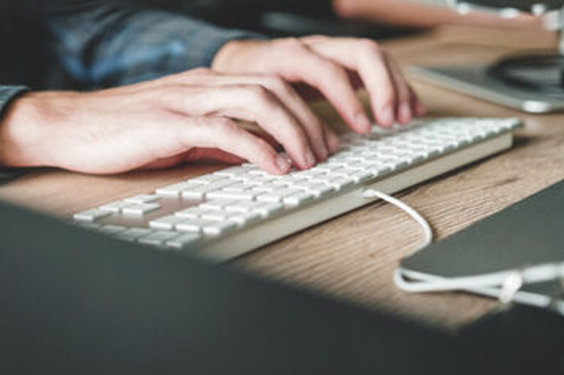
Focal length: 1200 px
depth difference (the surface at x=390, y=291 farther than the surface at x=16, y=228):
0.155 m
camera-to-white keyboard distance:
0.723 m
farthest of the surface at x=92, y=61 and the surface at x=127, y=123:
the surface at x=92, y=61
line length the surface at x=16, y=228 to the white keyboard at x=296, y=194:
0.262 m
